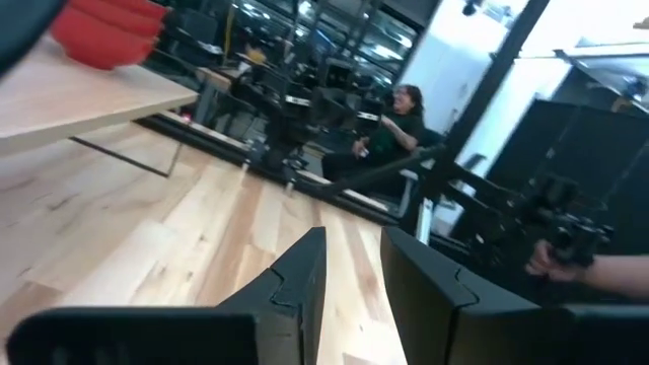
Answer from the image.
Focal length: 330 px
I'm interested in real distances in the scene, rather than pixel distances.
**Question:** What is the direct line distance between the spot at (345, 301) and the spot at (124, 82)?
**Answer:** The distance is about 380 millimeters.

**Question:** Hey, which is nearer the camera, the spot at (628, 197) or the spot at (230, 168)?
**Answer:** The spot at (230, 168) is closer to the camera.

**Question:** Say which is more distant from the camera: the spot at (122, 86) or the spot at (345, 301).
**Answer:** The spot at (345, 301), it's more distant.

